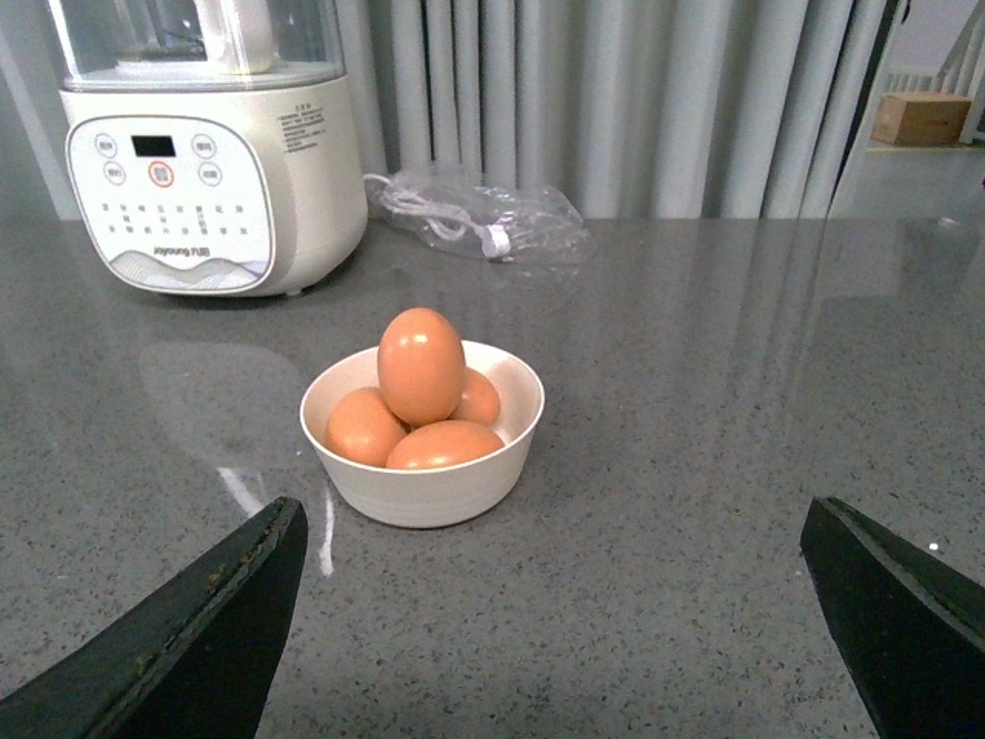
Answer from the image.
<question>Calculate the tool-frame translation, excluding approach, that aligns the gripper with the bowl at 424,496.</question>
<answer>left 3.8 cm; down 10.6 cm</answer>
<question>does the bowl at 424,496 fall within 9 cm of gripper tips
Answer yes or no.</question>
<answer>no</answer>
